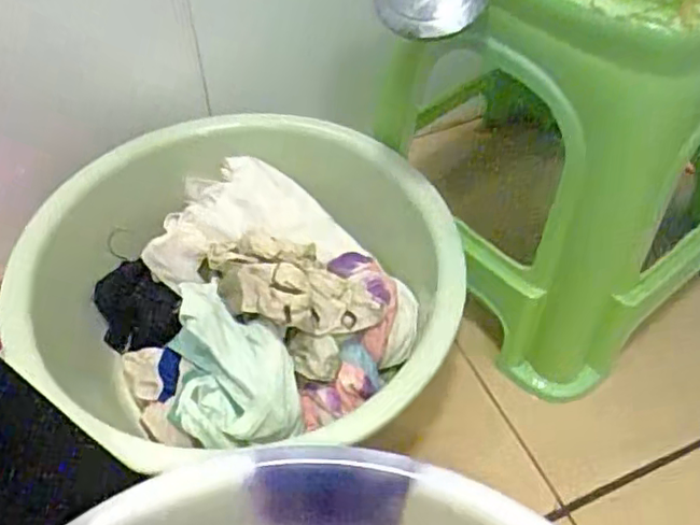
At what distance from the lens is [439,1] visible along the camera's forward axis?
0.480m

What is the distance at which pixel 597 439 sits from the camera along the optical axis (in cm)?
60.4

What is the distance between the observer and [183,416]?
525 millimetres

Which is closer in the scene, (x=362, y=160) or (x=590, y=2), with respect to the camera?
(x=590, y=2)

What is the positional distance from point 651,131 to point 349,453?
306mm

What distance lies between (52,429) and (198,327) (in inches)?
6.95

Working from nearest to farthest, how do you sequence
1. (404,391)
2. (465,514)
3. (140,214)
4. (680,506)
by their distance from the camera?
(465,514)
(404,391)
(680,506)
(140,214)

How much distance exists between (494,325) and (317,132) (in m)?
0.255

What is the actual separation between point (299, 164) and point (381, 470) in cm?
34.3

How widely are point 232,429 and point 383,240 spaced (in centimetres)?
23.6

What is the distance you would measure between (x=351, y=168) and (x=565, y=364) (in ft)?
0.892

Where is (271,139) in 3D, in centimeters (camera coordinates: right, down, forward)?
(-7.7, -12.2, 66.4)

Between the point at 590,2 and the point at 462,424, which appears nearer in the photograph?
the point at 590,2

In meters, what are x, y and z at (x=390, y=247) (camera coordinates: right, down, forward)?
(0.040, -0.014, 0.658)

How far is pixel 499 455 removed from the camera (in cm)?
59.7

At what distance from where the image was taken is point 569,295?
578 mm

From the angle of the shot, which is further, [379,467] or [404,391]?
[404,391]

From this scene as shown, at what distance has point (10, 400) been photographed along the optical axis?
36.8 cm

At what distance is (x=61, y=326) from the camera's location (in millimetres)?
645

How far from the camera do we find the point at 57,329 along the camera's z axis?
64.3 centimetres

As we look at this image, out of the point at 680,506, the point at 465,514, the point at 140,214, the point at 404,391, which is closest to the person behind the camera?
the point at 465,514

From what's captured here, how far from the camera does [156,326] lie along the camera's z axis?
64.1cm

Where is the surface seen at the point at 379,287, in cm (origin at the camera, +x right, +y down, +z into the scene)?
(2.5, 2.1, 56.5)
